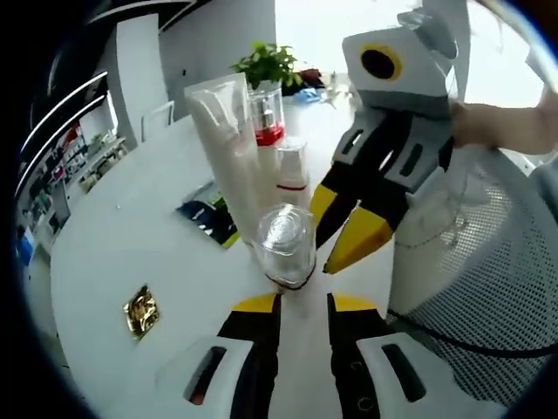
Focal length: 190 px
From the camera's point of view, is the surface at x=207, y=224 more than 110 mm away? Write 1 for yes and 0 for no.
1

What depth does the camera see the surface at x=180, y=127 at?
722 mm

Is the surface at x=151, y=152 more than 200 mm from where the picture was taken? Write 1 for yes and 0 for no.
1

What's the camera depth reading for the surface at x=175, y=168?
393 mm

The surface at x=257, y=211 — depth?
160 mm

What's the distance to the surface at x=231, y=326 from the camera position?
68 mm

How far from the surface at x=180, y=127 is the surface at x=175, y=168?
539 mm

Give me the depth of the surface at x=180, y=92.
2004 mm

